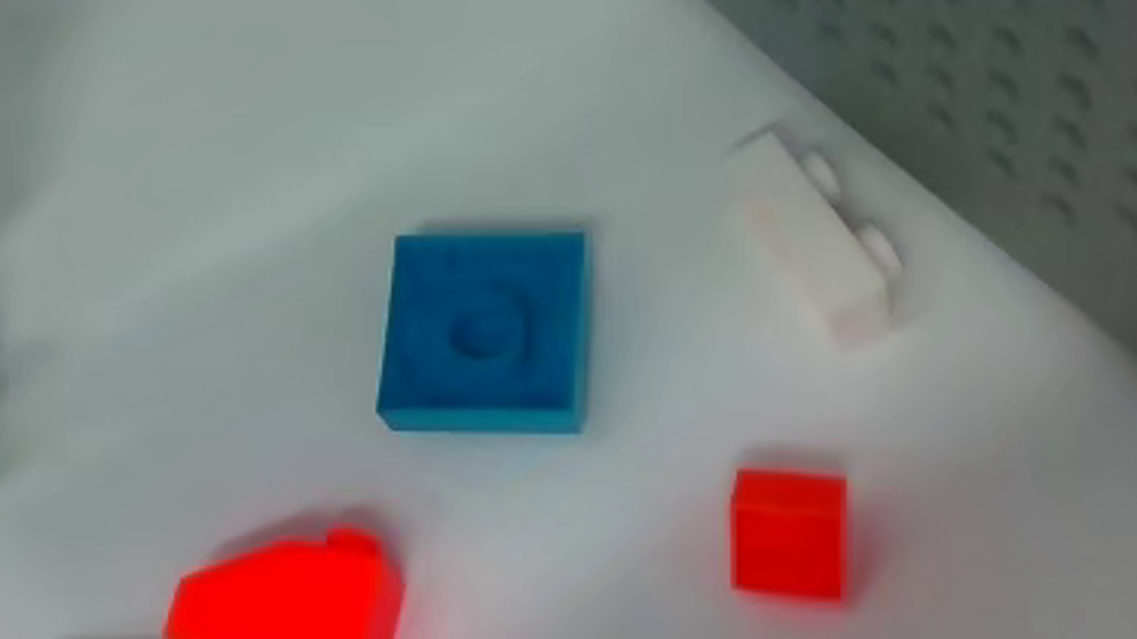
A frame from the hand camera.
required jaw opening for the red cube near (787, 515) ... 16 mm
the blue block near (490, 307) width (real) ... 32 mm
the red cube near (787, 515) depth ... 269 mm
